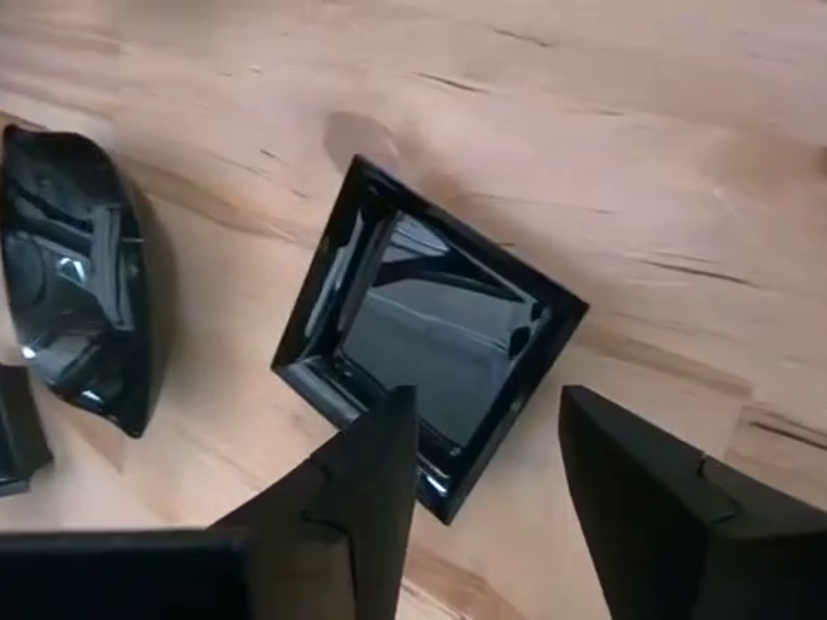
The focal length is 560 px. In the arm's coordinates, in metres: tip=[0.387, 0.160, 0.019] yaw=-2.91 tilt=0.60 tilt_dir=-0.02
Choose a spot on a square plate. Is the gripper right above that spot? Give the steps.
Square plate: pixel (431, 352)
Spot straight below the gripper: (529, 382)
Offset right in the image ≈ -0.026 m
Offset up in the image ≈ 0.002 m
Image right, in the arm's axes = (cos(yaw), sin(yaw)) = (cos(-2.91), sin(-2.91)) = (-0.973, -0.230)
Image up, in the arm's axes = (-sin(yaw), cos(yaw)) = (0.230, -0.973)
Move = offset right × image right + offset up × image up = -0.026 × (-0.973, -0.230) + 0.002 × (0.230, -0.973) = (0.026, 0.004) m
Target = tip + move = (0.387, 0.160) + (0.026, 0.004) = (0.413, 0.164) m
Distance to move = √(0.026² + 0.004²) = 0.026 m
Lined up (within 0.02 m)? 0.026 ≥ 0.02, so no
